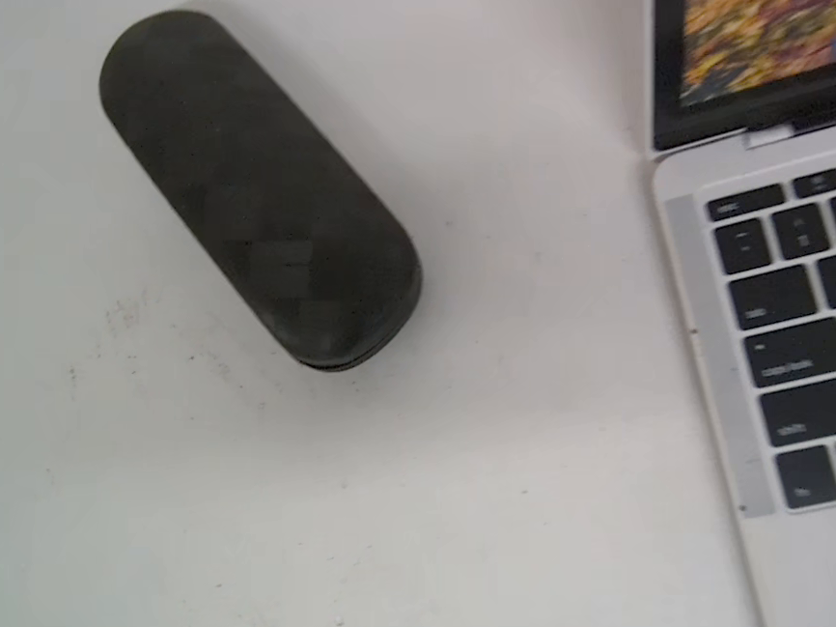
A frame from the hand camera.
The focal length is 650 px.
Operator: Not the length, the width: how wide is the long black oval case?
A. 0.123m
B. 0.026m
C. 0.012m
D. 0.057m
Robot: D
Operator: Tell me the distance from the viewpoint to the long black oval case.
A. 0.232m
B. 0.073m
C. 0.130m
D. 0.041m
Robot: A
